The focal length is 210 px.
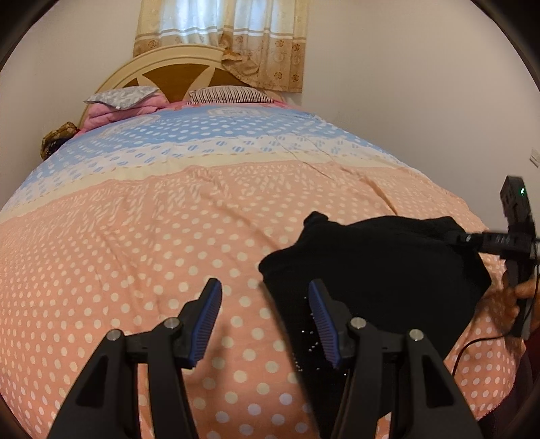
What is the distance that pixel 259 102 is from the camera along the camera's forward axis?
128.6 centimetres

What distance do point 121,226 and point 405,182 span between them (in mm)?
597

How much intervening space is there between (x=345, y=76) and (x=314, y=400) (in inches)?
88.79

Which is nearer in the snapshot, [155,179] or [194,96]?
[155,179]

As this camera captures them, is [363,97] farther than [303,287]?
Yes

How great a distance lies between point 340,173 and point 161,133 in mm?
578

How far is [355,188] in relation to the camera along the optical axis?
32.4cm

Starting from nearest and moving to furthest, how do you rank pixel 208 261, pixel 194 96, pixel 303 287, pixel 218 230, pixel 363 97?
pixel 303 287 → pixel 208 261 → pixel 218 230 → pixel 194 96 → pixel 363 97

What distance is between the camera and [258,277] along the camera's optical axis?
0.589ft

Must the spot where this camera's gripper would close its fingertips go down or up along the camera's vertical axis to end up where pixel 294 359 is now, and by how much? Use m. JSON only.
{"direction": "down", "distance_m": 0.059}

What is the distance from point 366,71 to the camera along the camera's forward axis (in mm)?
1227

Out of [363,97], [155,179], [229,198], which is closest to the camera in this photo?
[229,198]

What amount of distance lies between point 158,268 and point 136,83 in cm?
176.6

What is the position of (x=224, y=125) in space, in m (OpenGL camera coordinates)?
(-0.140, 0.380, -0.661)

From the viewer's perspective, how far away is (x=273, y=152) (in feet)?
1.51

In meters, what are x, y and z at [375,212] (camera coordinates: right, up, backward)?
(0.161, 0.028, -0.270)

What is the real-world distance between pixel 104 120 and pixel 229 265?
135.1 centimetres

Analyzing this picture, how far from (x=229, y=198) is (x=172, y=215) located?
0.08 metres

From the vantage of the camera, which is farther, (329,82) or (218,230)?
(329,82)

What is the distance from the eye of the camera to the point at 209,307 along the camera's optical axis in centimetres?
9.3

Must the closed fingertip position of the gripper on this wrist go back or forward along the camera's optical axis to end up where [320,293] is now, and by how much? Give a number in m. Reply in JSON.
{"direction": "back", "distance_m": 0.027}

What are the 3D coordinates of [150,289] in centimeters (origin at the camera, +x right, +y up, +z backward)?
(-10.6, -5.3, -16.7)

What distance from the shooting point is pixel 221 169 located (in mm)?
364

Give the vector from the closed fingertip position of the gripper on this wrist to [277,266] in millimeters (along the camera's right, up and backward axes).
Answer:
(12, 7, -38)

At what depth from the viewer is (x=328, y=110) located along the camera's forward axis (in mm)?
1813

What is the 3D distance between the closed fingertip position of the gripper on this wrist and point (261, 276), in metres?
0.05

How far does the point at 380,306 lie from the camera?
5.13 inches
